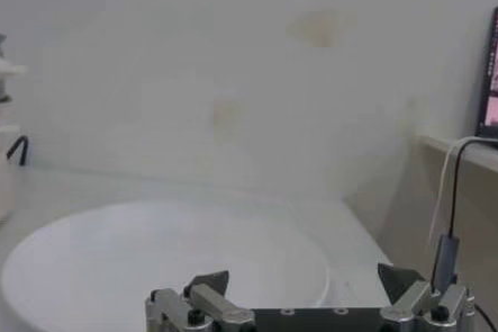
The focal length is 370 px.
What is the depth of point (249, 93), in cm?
69.9
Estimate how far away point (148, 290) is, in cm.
35.4
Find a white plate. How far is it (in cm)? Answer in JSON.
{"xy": [84, 269], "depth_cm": 37.2}
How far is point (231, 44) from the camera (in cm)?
67.5
